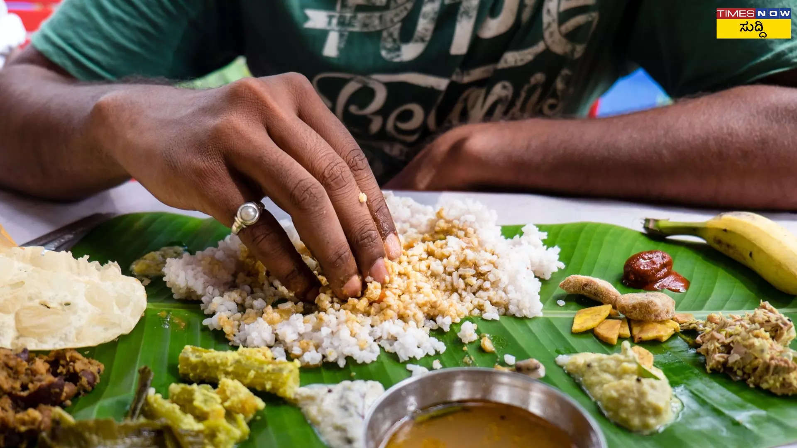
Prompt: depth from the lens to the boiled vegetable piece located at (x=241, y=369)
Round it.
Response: About 0.36 meters from the camera.

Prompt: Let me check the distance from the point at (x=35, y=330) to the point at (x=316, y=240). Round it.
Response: Somewhere around 0.16 meters.

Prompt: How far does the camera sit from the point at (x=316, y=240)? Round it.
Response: 0.41 meters or so.

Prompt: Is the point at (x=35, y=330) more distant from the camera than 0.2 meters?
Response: Yes

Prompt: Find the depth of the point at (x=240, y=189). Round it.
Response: Close to 0.42 meters.

